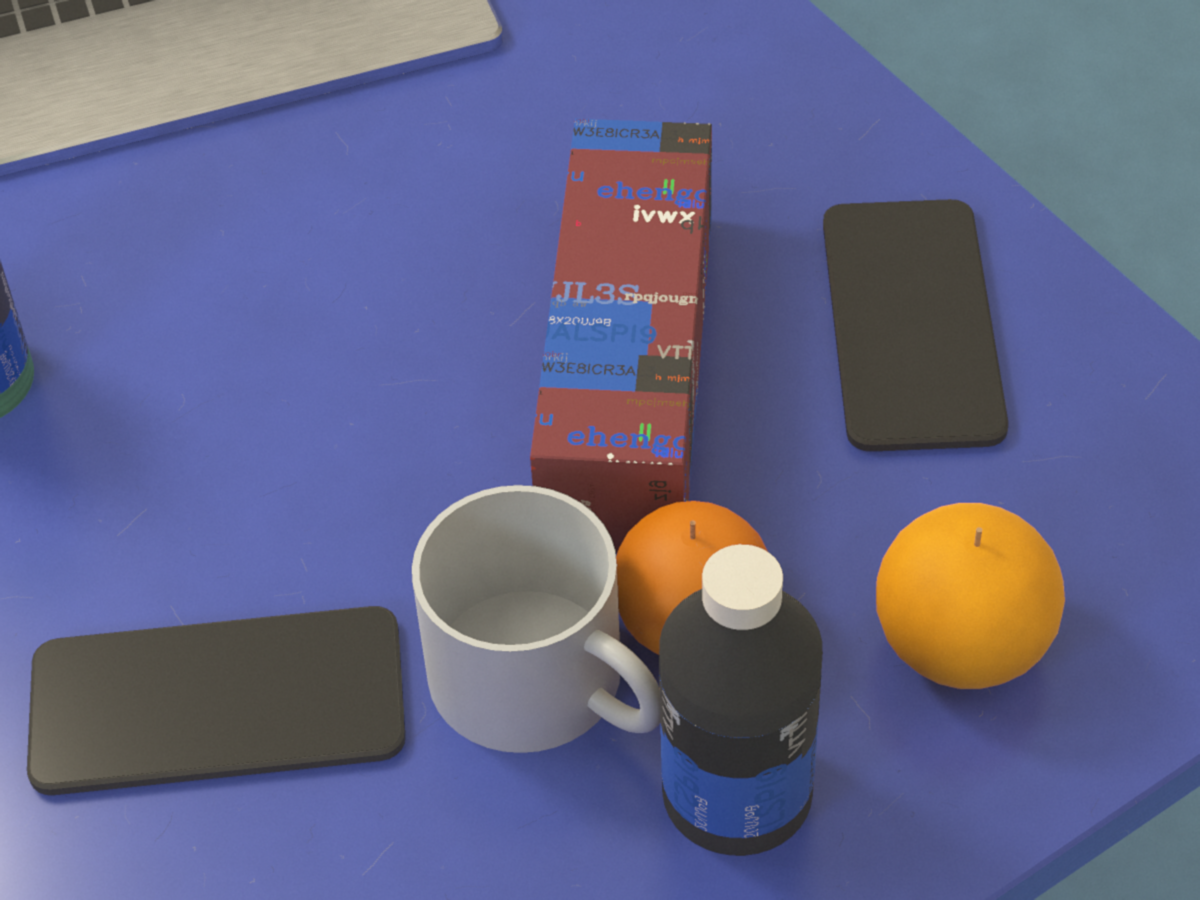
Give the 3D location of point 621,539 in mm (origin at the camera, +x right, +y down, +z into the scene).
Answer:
(10, 40, 1126)

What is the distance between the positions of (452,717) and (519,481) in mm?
138

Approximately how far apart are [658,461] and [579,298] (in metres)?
0.102

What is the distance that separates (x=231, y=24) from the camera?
4.425ft

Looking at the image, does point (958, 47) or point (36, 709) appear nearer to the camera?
point (36, 709)

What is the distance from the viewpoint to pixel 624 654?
101.8cm

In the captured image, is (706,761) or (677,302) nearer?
(706,761)

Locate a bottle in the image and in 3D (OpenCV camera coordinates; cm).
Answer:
(739,707), at (5.3, 9.8, 95.1)

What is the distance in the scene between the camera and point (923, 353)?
1193 mm

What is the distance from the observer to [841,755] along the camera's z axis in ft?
3.492

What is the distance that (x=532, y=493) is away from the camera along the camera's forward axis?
3.481 ft

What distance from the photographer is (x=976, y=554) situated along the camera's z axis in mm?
1037

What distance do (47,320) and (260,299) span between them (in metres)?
0.105

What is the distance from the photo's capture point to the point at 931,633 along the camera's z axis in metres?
1.038

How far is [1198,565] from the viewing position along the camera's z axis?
112.1 cm

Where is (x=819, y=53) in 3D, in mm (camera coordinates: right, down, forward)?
(117, -212, 1338)

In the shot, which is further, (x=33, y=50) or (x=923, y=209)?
(x=33, y=50)

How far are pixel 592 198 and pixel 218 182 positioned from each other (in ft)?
0.733

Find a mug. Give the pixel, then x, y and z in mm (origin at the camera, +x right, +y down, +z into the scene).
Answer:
(525,595), at (-33, 65, 1117)
